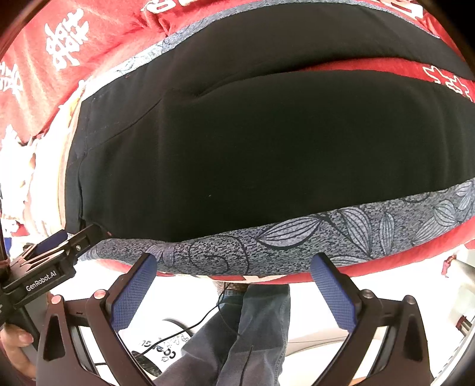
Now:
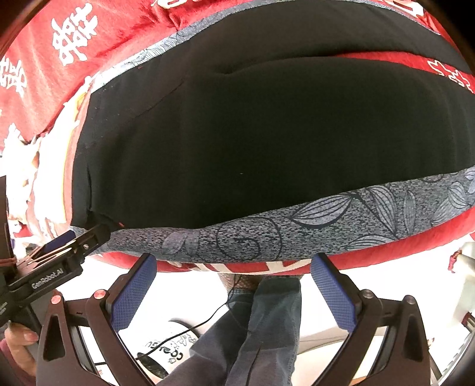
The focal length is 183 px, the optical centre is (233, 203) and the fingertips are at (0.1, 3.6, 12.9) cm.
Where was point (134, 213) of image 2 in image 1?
[120, 224]
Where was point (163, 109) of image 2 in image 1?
[143, 126]
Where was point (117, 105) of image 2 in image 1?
[105, 116]
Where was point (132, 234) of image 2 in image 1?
[118, 244]
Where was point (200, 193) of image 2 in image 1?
[176, 210]
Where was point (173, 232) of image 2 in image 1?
[152, 245]
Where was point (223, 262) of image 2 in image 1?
[199, 274]
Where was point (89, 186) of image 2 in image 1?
[80, 195]
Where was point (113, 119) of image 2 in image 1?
[101, 131]
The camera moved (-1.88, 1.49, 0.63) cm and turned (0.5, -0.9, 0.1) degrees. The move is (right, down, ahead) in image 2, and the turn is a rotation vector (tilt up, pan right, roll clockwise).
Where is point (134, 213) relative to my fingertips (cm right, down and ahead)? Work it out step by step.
Same point in image 1: (120, 224)
Lens distortion: too large to triangulate
Depth by eye ≈ 16.4 cm
Right of the camera ≈ -10.0 cm
Down from the camera ≈ 1.0 cm
Offset = (right, down, depth) - fingertips = (-10.0, 1.0, 16.4) - (0.1, 3.6, 12.9) = (-10.1, -2.6, 3.5) cm
Would the fingertips close on that exact spot? no
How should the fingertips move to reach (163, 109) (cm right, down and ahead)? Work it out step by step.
Same point in image 1: (143, 126)
Lens distortion: too large to triangulate
Depth by eye ≈ 15.7 cm
Right of the camera ≈ -7.1 cm
Down from the camera ≈ -9.5 cm
Offset = (right, down, depth) - fingertips = (-7.1, -9.5, 15.7) - (0.1, 3.6, 12.9) = (-7.2, -13.1, 2.8) cm
Would the fingertips close on that exact spot? no
